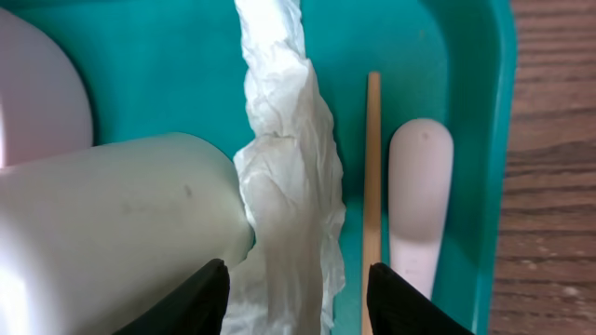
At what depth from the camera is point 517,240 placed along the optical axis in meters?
0.11

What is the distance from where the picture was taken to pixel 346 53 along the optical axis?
0.372 feet

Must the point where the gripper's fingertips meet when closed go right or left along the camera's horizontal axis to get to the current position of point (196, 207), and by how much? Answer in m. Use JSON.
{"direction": "left", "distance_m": 0.033}

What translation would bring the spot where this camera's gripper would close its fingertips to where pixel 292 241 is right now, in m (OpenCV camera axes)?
(-0.001, -0.011, 0.000)

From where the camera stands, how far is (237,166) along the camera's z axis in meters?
0.11

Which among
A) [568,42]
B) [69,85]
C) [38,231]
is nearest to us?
[38,231]

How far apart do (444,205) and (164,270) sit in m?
0.09

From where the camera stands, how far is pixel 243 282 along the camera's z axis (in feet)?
0.32

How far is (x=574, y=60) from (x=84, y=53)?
0.20 meters

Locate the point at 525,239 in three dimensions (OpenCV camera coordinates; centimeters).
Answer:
(8.6, 2.7, 11.3)

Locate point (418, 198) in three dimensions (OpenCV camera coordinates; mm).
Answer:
(43, 11, 109)

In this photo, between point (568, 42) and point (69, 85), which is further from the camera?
point (69, 85)

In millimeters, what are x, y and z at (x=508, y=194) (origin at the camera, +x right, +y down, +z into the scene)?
(78, 10, 112)

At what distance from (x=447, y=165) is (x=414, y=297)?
0.05 meters

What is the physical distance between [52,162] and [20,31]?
0.239 feet

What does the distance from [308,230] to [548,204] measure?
89 millimetres

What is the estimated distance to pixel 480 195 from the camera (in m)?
0.10

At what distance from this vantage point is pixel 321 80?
117 millimetres

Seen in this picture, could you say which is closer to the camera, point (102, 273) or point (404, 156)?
point (102, 273)

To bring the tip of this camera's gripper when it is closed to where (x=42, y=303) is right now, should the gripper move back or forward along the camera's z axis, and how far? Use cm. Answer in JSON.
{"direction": "back", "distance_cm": 3.8}

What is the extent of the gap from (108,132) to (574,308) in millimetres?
209

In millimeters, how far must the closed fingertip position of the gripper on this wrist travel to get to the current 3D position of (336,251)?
22

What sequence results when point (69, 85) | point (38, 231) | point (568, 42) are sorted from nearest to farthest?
point (38, 231), point (568, 42), point (69, 85)

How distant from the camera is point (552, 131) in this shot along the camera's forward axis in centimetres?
10.6

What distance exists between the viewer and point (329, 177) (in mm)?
109

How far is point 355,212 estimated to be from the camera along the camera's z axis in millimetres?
120

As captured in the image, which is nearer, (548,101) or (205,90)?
(548,101)
